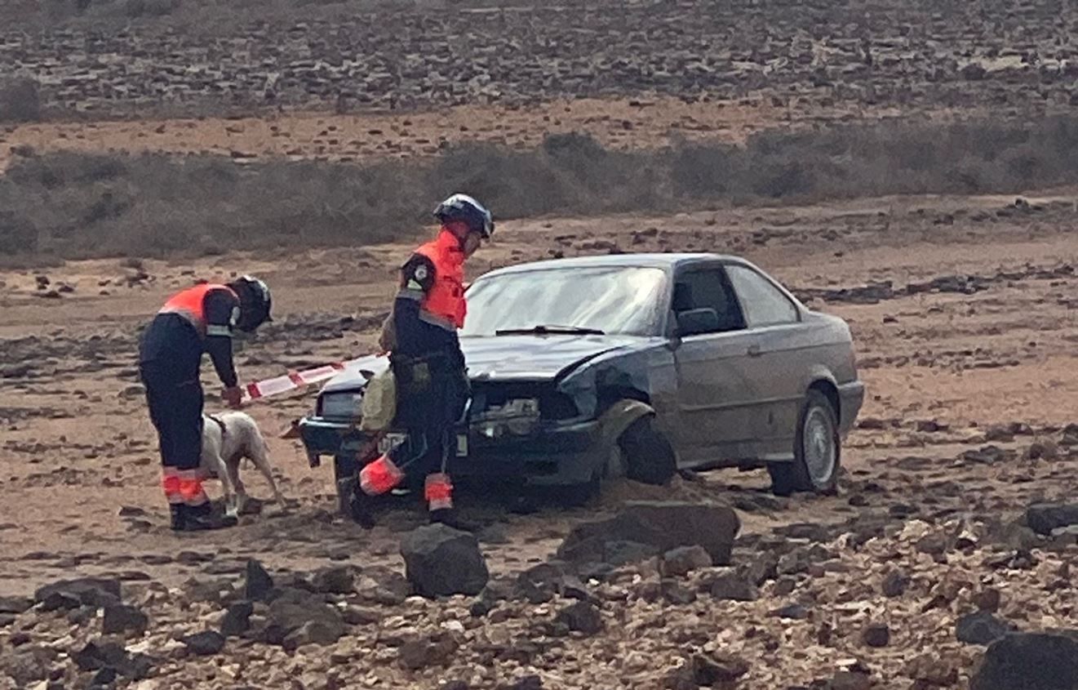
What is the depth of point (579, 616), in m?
10.195
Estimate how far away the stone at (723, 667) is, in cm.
924.2
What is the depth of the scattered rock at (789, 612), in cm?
1017.2
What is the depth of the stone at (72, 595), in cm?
1137.5
